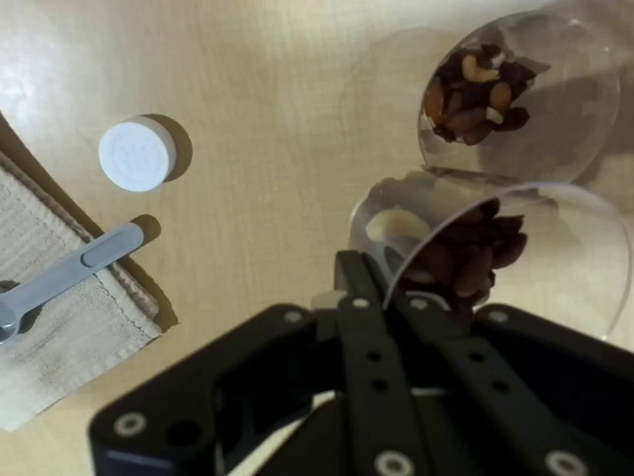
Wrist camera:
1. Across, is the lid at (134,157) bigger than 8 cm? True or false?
false
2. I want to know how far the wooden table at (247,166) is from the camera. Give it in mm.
310 mm.
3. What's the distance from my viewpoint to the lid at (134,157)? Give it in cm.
I'd estimate 29.3 cm.
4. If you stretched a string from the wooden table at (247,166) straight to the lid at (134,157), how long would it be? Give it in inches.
Around 2.7 in.
